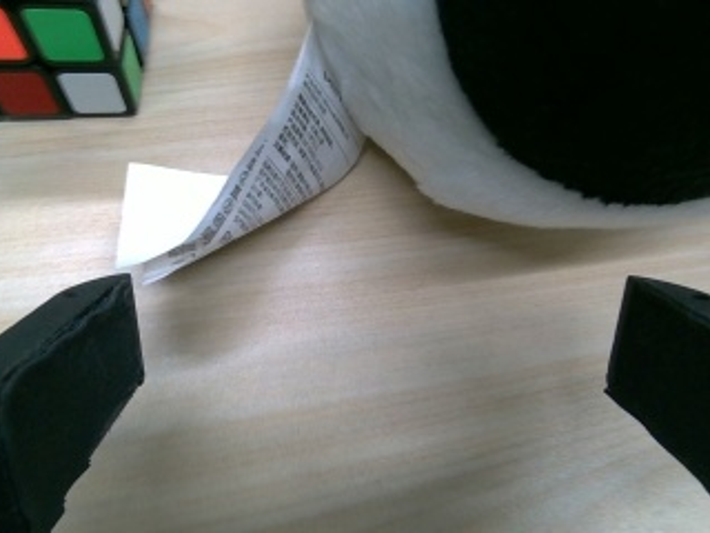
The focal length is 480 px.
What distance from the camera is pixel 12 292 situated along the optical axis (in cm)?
11.2

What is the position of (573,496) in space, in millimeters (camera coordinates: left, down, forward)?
(-47, 49, 106)

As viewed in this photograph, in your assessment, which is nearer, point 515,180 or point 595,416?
point 515,180

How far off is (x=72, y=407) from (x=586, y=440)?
0.105 m

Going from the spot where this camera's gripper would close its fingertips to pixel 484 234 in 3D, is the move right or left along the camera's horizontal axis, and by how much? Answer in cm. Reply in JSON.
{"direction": "right", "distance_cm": 3.2}

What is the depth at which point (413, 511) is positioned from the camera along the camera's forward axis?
0.329 ft

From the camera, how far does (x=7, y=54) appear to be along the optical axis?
4.58 inches

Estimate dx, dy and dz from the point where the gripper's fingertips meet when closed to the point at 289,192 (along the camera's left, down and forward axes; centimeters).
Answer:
(2.0, -2.6, 0.4)

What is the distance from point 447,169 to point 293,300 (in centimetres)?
4.8

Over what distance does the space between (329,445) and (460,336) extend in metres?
0.041

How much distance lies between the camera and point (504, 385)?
115 mm

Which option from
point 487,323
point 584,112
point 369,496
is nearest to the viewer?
point 584,112

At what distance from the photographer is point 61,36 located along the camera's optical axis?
115 mm

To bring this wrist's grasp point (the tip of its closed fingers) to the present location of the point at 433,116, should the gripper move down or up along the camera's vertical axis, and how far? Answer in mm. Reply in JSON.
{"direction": "up", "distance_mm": 36}

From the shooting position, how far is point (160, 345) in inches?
4.34

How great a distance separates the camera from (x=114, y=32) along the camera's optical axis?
4.75 inches

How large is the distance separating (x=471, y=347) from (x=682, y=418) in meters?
0.049

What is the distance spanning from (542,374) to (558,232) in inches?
1.66

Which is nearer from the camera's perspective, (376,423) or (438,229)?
(376,423)

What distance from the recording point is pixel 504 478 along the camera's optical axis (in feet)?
0.346

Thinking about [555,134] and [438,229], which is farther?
[438,229]

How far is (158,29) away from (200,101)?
0.123ft

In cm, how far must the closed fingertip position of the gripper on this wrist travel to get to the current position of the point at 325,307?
1.3

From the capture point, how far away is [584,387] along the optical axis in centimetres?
11.7

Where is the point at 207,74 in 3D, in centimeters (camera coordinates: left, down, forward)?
(4.7, -6.2, 15.2)

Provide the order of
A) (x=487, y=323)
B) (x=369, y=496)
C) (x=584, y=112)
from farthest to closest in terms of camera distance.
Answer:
(x=487, y=323) > (x=369, y=496) > (x=584, y=112)

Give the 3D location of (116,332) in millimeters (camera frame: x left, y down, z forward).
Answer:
(39, 11, 76)
